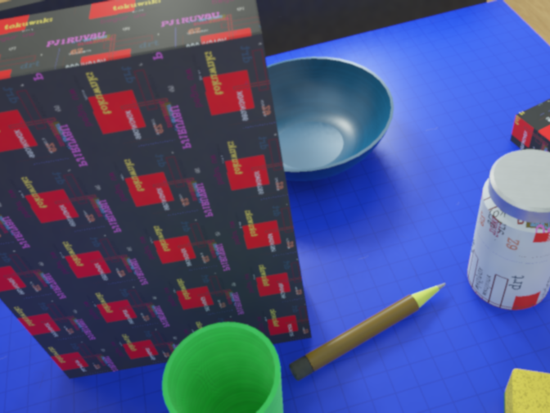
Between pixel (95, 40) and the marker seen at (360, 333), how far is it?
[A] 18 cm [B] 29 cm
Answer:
B
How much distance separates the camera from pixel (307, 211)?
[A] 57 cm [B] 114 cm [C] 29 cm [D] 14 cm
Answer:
A
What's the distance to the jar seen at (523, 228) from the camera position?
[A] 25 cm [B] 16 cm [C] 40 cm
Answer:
C
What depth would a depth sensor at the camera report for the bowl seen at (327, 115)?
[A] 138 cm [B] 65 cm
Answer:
B
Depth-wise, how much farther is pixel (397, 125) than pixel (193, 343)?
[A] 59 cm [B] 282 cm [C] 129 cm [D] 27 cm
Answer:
D
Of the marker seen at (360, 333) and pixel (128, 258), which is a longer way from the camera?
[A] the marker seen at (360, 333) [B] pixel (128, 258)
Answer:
A
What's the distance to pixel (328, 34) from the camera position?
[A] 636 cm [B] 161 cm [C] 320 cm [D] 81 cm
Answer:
D
